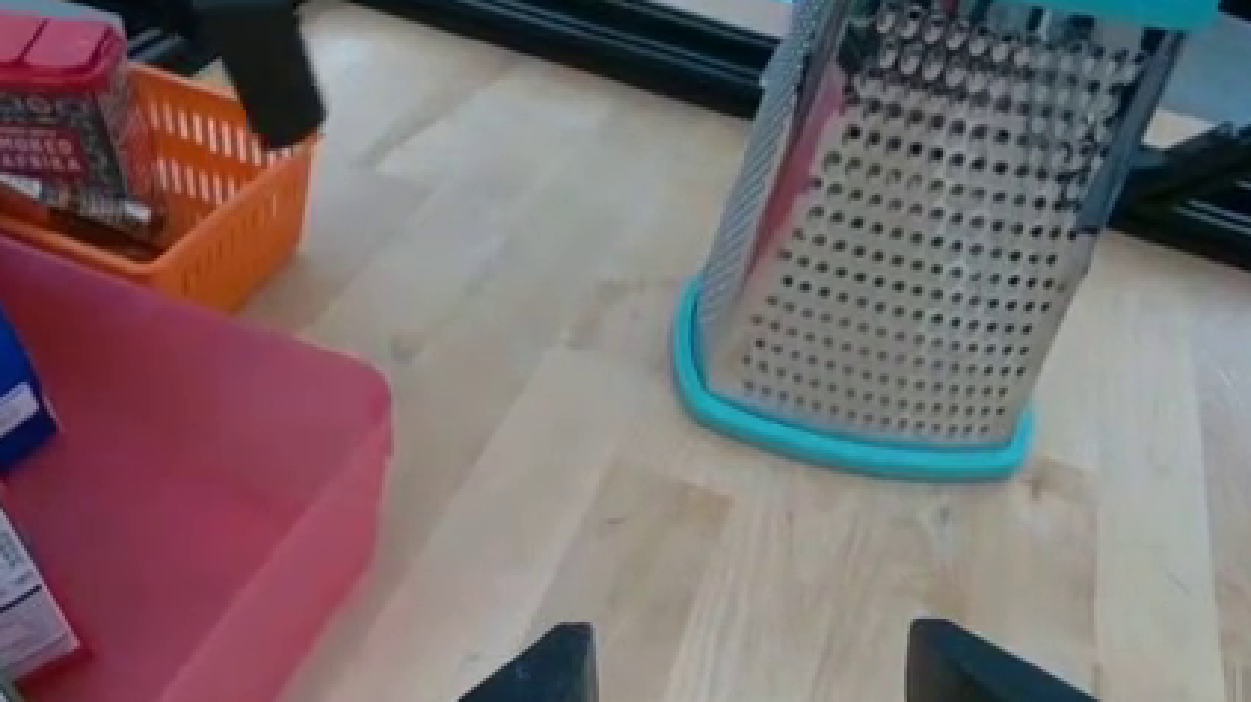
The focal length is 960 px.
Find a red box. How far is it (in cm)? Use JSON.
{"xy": [19, 75], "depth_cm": 33.2}
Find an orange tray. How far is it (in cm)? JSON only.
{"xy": [217, 253], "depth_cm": 35.0}
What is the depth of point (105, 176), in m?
0.360
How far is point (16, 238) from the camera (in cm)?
32.1
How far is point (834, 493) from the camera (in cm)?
37.4
